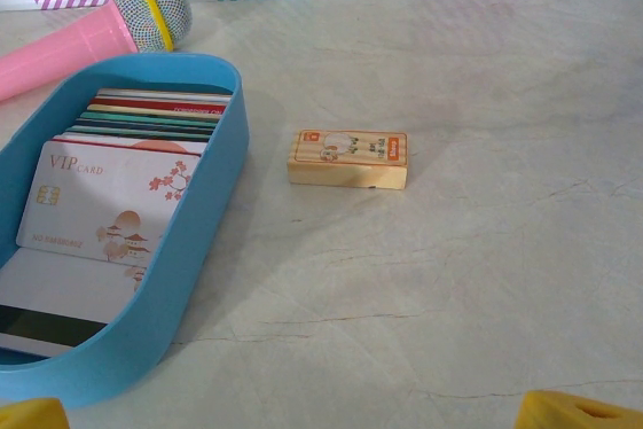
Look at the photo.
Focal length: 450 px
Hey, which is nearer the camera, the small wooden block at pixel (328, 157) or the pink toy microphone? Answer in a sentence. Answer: Between the small wooden block at pixel (328, 157) and the pink toy microphone, the lens is nearest to the small wooden block.
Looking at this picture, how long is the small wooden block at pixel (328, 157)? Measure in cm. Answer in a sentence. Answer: Measured along its longest side, the small wooden block at pixel (328, 157) is about 6.0 centimetres.
